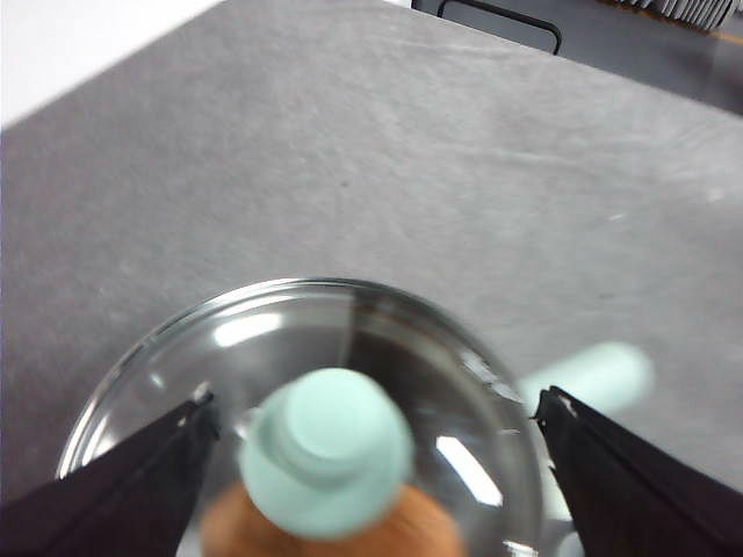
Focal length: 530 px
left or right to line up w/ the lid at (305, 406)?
Relative to the gripper, the lid at (305, 406) is on the left.
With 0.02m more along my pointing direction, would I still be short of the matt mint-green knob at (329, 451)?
no
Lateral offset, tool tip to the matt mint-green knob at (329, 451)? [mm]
In the left-right direction, the matt mint-green knob at (329, 451) is displaced from the claw by 14mm to the left.
